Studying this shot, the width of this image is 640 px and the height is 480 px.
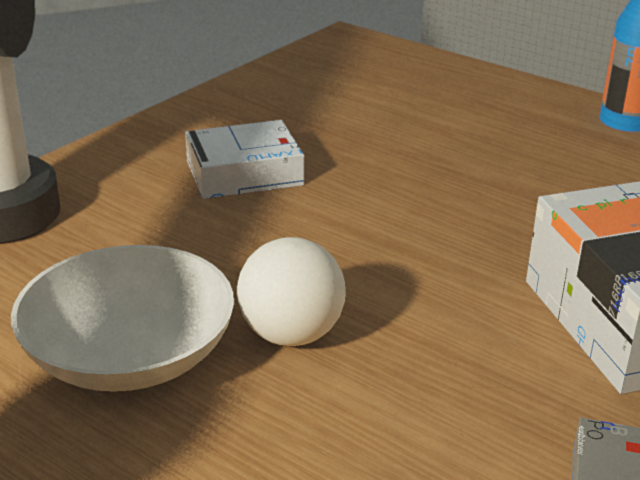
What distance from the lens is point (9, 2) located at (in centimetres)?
65.2

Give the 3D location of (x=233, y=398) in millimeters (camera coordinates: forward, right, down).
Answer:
(584, -50, 92)

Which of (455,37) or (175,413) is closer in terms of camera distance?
(175,413)

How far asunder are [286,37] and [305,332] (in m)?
2.755

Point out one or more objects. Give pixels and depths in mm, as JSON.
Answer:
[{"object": "ball", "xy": [291, 291], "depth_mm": 585}, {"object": "bowl", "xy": [123, 316], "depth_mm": 643}]

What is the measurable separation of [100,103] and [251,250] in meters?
2.197

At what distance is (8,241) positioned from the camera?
718 millimetres

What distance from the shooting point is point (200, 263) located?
0.639 meters

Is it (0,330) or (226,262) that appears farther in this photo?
(226,262)

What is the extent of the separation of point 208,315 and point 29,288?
110 mm

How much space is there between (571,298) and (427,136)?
286 mm

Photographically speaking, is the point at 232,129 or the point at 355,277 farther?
the point at 232,129

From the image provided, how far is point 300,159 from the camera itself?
0.786 meters

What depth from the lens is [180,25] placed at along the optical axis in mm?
3336

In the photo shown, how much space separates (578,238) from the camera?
611 millimetres

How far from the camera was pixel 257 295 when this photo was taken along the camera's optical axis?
59.1 cm

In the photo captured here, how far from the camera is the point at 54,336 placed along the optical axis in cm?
61.4

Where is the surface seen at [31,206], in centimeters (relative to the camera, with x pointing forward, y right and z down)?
(71.5, -20.6, -2.4)
